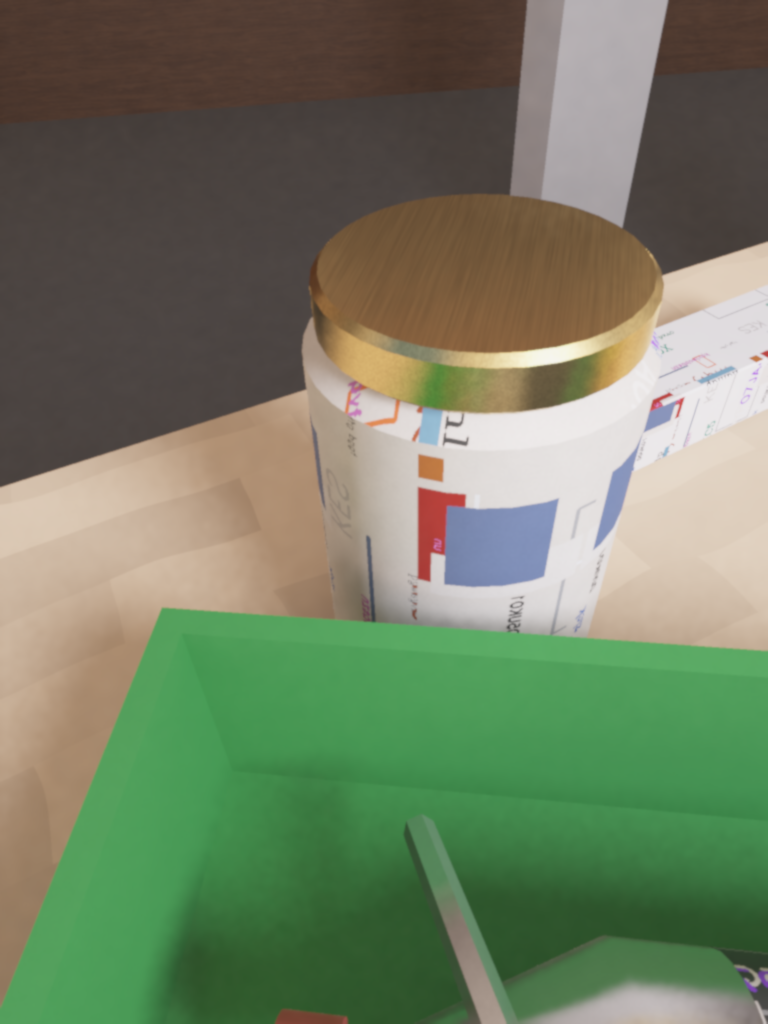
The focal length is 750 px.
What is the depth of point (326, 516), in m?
0.210
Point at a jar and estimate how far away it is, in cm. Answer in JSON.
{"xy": [478, 408], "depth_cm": 15.3}
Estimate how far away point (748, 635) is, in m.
0.267
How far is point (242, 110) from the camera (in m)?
3.221
